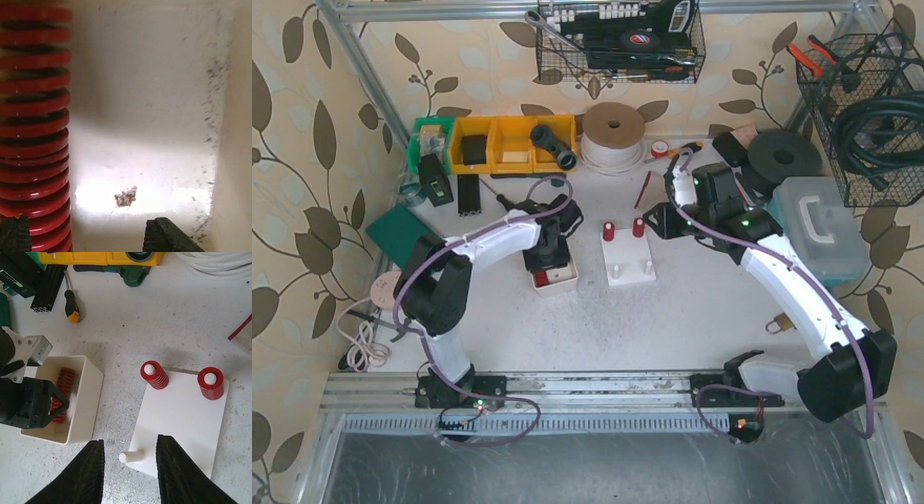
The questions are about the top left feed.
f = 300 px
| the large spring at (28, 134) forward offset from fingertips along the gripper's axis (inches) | 0.8 |
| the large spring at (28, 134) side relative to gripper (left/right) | left |
